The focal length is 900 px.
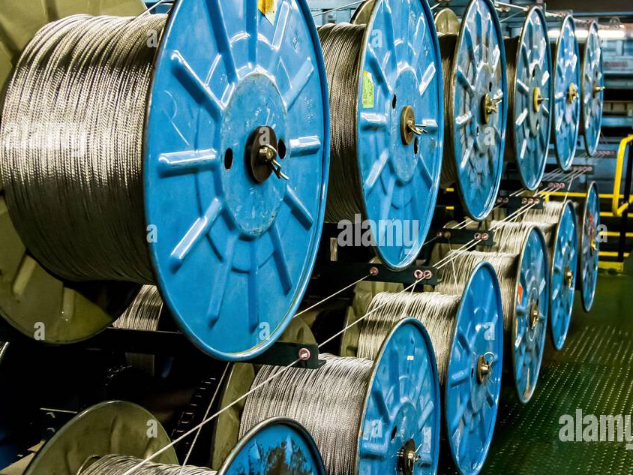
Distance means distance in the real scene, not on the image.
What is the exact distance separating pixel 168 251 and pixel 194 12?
0.57 m

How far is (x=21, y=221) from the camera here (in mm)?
2329

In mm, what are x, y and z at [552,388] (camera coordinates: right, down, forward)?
(1710, 1093, 6383)

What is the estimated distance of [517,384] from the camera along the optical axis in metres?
5.69

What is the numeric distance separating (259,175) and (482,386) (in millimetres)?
2932

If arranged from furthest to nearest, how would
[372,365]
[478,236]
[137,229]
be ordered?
[478,236], [372,365], [137,229]

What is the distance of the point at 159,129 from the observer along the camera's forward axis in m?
2.04

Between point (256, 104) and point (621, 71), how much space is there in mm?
11225

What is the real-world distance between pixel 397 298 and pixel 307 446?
1.76m

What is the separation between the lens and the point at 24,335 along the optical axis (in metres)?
2.47

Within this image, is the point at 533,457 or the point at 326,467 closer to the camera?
the point at 326,467

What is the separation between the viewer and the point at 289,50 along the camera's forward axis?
8.69ft

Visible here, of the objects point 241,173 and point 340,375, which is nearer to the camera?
point 241,173

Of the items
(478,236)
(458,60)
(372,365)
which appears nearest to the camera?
(372,365)

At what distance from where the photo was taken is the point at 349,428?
132 inches

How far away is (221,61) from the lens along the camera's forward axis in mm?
2287

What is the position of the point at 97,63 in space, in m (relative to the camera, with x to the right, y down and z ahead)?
(-0.53, -0.42, 2.25)

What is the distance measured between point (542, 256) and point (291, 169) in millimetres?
3909

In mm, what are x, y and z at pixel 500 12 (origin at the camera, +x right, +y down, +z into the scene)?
(1491, -1821, 7250)

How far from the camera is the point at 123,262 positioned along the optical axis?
7.62ft

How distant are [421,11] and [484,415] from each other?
2429 millimetres

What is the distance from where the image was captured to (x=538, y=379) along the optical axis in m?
6.50

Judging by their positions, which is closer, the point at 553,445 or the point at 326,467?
the point at 326,467
